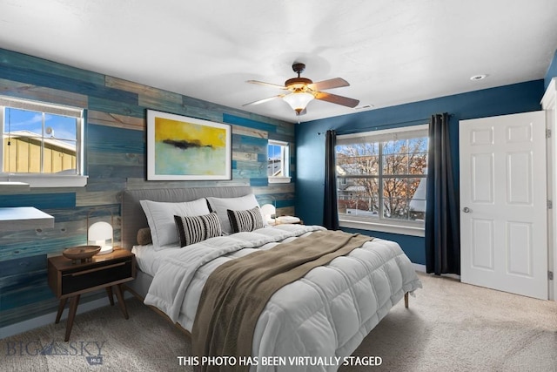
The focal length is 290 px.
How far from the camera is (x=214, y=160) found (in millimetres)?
4129

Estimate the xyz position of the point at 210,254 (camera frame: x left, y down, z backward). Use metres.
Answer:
(0.55, 0.55, -2.30)

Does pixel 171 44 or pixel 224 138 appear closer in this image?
pixel 171 44

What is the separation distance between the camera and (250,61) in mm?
2764

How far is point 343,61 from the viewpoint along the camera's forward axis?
109 inches

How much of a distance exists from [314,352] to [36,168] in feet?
9.54

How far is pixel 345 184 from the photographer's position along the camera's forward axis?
509cm

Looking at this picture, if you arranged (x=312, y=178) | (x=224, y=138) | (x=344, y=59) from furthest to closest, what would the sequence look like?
(x=312, y=178)
(x=224, y=138)
(x=344, y=59)

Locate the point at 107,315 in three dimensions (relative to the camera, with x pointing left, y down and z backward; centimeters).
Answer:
(167, 127, -281)

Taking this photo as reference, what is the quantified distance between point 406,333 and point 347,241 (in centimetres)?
90

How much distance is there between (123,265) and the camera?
2697 millimetres

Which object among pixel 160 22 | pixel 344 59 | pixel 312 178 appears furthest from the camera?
pixel 312 178

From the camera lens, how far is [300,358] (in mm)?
1490

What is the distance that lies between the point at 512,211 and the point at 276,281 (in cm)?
313

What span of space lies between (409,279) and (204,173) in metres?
2.82

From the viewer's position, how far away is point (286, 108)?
14.6ft

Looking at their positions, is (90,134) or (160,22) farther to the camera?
(90,134)

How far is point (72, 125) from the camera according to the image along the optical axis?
292 cm

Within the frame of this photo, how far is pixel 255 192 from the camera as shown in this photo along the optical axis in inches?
189

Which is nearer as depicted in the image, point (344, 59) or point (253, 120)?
point (344, 59)

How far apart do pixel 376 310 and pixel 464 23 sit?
7.29 ft

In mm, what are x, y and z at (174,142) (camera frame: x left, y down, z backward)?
(1327, -555, -3670)

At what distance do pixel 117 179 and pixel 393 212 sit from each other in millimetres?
3875
